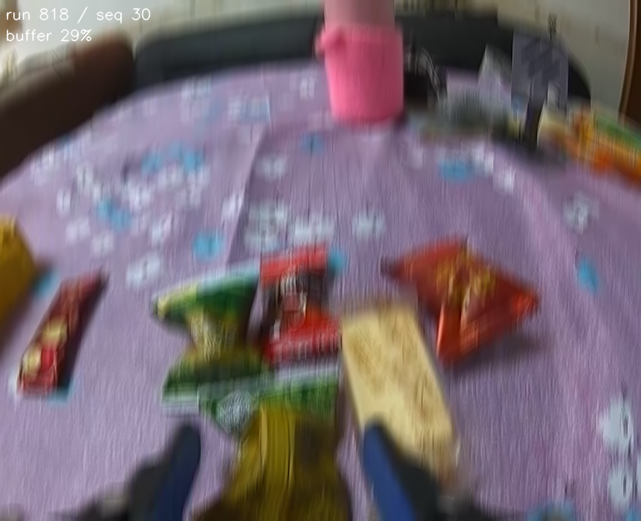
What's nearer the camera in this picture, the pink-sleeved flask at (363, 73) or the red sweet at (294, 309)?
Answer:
the red sweet
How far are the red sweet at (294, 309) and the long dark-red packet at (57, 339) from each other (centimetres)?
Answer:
12.5 cm
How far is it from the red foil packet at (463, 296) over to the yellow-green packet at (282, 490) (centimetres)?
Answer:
10.1 cm
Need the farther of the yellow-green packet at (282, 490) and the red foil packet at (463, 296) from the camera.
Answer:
the red foil packet
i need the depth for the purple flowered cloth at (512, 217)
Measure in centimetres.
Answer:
23.0 cm
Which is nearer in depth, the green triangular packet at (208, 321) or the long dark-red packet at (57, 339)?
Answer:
the green triangular packet
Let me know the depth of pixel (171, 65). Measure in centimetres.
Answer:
134.0 cm
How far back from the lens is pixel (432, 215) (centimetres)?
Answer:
23.3 cm
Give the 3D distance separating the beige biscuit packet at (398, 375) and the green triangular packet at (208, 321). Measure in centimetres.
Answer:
7.6 cm
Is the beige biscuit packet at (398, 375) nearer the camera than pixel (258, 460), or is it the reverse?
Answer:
pixel (258, 460)
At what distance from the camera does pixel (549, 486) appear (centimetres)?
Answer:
10.4 cm
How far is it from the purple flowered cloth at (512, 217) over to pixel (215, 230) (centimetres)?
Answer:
19.7 cm
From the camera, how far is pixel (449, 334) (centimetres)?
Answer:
14.0 cm
